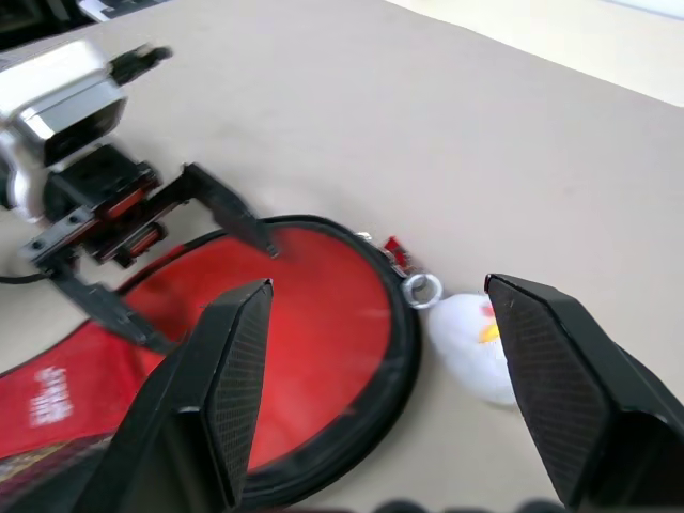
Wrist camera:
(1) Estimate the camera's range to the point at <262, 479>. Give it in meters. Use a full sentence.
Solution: The estimated depth of the point at <262, 479> from the camera is 0.20m.
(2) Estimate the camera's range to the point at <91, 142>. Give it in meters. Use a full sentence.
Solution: The estimated depth of the point at <91, 142> from the camera is 0.21m.
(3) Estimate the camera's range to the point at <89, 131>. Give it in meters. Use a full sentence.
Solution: The estimated depth of the point at <89, 131> from the camera is 0.20m.
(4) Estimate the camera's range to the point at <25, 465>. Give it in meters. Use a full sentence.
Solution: The estimated depth of the point at <25, 465> from the camera is 0.22m.
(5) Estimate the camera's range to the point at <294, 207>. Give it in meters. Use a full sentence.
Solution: The estimated depth of the point at <294, 207> from the camera is 0.32m.
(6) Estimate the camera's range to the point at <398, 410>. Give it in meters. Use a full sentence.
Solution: The estimated depth of the point at <398, 410> from the camera is 0.21m.
